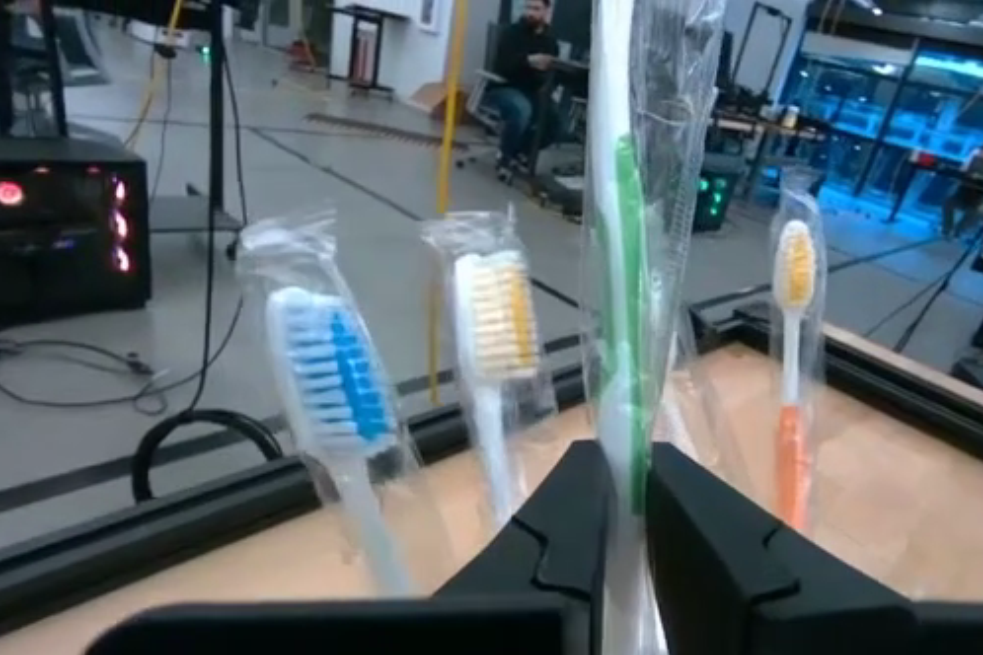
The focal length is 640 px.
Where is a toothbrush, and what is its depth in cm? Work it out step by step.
Pixel: (342, 419)
Edge pixels: (305, 454), (397, 425)
Span in the image = √((397 - 305)² + (454 - 425)²) = 96 px
Real span ≈ 1.6 cm
Depth = focal length × real span / span in the image = 640 × 1.6 / 96 = 10.7 cm
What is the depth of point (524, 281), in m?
0.150
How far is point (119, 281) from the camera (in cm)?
199.4
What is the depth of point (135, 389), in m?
1.669
